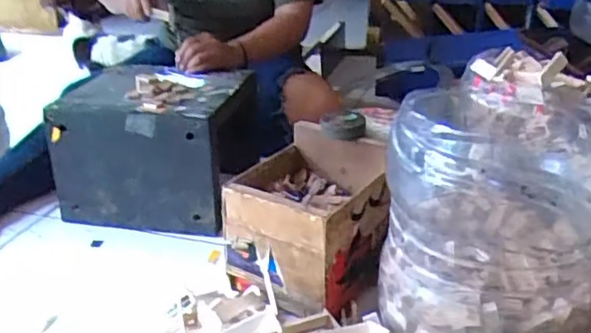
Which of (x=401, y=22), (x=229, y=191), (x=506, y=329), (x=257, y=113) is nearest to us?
(x=506, y=329)

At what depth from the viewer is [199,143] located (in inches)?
36.67

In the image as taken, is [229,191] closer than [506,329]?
No

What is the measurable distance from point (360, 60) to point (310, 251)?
1.076 metres

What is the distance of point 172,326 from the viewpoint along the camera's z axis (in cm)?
72.8

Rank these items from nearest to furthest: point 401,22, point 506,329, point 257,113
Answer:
1. point 506,329
2. point 257,113
3. point 401,22

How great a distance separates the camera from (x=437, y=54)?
136.6 centimetres

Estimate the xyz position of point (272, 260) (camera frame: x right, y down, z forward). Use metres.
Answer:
(-0.028, 0.117, 0.777)

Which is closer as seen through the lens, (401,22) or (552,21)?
(552,21)

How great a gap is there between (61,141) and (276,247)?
404mm

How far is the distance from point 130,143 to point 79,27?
960 millimetres

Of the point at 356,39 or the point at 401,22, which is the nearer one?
the point at 401,22

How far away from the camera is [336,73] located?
1668 mm

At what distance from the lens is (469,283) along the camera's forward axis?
0.644 m

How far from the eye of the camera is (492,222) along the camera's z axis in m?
0.775

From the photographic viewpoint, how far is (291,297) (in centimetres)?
78.5

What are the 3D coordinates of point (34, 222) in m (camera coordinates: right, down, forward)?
(-0.418, 0.090, 1.006)

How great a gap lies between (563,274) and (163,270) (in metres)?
0.548

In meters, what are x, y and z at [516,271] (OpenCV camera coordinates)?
(0.220, 0.105, 0.625)

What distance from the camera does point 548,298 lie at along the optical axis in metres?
0.645

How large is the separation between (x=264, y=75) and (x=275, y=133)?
107mm

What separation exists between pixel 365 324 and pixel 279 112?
53.0cm

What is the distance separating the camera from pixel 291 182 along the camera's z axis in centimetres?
86.8
